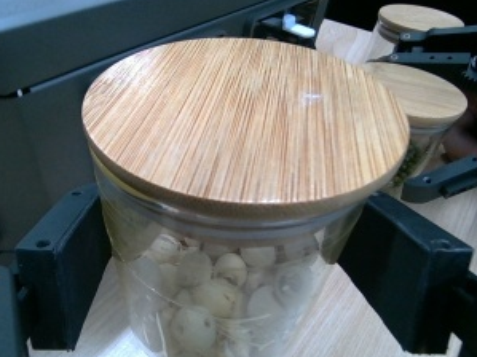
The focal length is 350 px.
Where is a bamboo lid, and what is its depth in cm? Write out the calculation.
Pixel: (406, 18)
Endpoints: (378, 18), (458, 18)
Size in the image = 458 - 378 = 80 px
Real size ≈ 6.1 cm
Depth = focal length * real size / size in the image = 350 * 6.1 / 80 = 26.7 cm
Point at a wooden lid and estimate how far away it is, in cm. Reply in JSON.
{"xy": [249, 129], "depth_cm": 6.2}
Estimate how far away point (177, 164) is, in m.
0.055
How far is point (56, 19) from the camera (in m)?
0.106
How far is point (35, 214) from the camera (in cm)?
14.9
